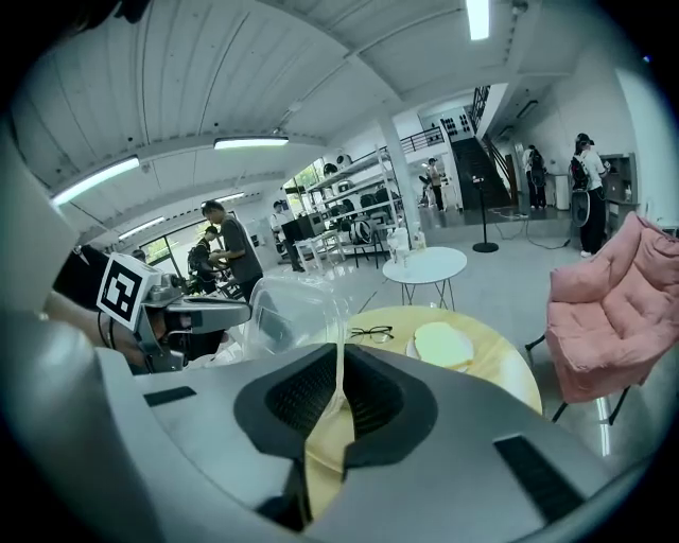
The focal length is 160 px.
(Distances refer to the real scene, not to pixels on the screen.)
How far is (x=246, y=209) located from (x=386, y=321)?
20.301 feet

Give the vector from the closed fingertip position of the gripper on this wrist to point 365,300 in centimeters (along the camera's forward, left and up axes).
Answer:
(184.9, -31.3, -37.0)

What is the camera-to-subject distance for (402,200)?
2.851 m

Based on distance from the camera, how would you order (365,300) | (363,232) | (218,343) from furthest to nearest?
(363,232), (365,300), (218,343)

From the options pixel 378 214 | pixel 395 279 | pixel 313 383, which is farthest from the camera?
pixel 378 214

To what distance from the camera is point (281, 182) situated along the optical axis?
471.3 centimetres

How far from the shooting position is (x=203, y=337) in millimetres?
163

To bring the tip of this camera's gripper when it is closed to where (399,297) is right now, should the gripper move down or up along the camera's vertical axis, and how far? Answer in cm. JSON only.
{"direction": "down", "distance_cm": 30.3}

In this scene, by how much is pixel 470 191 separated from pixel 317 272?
4.427 m

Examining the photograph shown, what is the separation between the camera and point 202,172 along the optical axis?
247.7 cm

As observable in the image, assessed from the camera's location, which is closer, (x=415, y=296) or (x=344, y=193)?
(x=415, y=296)

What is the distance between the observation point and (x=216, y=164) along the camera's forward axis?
252.6 cm

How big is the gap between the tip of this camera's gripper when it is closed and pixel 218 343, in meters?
0.189

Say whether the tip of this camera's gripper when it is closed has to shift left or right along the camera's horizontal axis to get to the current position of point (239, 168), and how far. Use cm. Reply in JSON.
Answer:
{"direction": "left", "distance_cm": 244.1}

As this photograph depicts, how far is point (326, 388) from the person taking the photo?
78 mm

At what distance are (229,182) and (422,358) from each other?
517.0 cm

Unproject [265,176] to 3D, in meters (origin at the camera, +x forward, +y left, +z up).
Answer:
(4.162, 2.222, 2.672)

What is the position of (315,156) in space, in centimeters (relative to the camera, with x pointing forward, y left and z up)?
(362.3, 64.2, 281.7)

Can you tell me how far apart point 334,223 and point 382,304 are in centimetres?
258.4

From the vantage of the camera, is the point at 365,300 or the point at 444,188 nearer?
the point at 365,300

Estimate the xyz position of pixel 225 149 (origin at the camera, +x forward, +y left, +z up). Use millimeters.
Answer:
(2175, 2108, 2153)

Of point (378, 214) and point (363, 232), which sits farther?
point (378, 214)

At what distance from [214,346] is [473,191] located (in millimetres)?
5176

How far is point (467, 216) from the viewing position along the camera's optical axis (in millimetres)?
2909

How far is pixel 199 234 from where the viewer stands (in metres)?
4.386

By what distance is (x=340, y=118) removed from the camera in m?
2.502

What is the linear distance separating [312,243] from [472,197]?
4204mm
